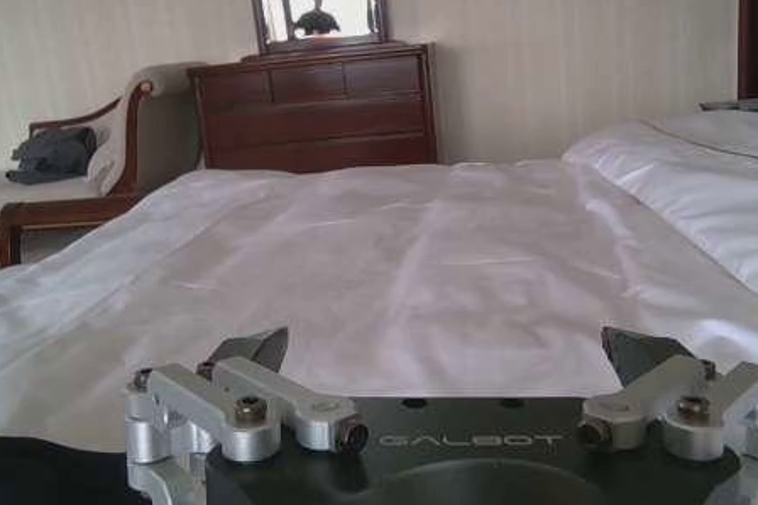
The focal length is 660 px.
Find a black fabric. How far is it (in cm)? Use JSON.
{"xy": [56, 153], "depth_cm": 325.6}
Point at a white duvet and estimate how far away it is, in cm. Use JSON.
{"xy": [755, 238], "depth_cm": 77.0}
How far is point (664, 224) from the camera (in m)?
0.99
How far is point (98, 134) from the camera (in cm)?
339.8
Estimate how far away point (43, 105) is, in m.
3.77
